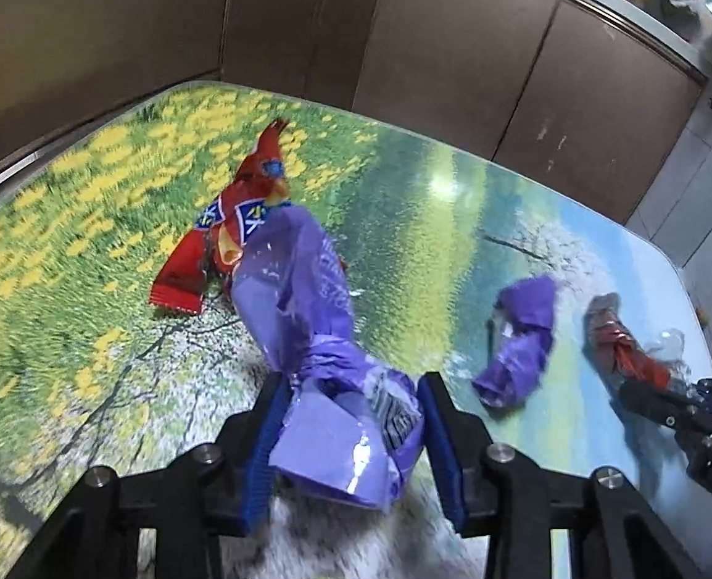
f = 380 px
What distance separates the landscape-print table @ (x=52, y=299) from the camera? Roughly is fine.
The camera is 15 cm from the landscape-print table @ (x=52, y=299).
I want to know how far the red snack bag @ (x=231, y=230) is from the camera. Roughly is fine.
That's 16 cm.
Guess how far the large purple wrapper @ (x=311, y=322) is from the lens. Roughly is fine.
Somewhere near 12 cm.
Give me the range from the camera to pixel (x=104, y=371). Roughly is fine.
I'd estimate 13 cm.
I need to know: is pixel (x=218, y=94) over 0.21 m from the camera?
yes
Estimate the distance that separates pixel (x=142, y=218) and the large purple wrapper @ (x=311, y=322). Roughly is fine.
I'd say 15 cm.
